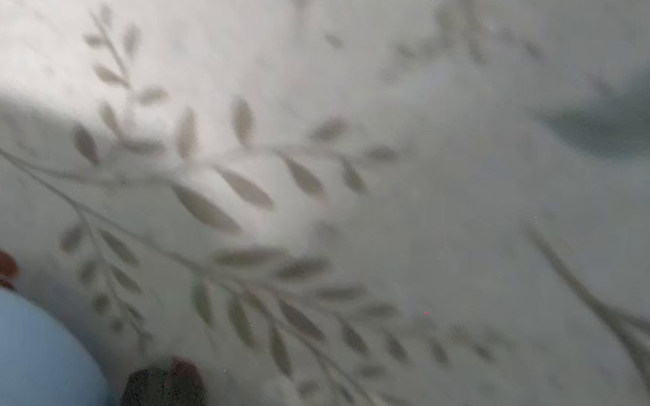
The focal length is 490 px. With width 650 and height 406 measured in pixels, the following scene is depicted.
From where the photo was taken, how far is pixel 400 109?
0.252 feet

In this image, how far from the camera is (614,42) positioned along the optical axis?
73 millimetres

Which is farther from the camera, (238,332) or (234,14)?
(238,332)

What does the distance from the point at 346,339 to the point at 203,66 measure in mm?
49

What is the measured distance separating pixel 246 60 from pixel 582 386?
67 millimetres

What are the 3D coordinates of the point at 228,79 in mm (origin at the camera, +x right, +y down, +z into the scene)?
(-15, -18, 75)

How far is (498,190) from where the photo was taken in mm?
81

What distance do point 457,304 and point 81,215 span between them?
2.55 inches

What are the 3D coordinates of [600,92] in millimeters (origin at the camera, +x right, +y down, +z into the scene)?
(33, -14, 75)

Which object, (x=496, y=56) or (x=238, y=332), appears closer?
(x=496, y=56)

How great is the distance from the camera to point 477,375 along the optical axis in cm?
9.3

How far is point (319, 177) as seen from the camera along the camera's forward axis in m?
0.081

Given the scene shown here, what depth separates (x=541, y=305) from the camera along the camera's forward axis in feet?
0.287

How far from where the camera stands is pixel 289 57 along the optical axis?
7.4cm

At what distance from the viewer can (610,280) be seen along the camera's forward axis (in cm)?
8.5

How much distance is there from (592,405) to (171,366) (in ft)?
0.219

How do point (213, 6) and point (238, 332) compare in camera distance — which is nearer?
point (213, 6)

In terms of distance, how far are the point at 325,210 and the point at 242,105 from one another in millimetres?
20

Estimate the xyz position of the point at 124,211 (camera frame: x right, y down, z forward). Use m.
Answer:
(-0.036, 0.002, 0.085)

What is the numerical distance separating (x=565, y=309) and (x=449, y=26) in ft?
0.137

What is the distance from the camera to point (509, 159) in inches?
3.11
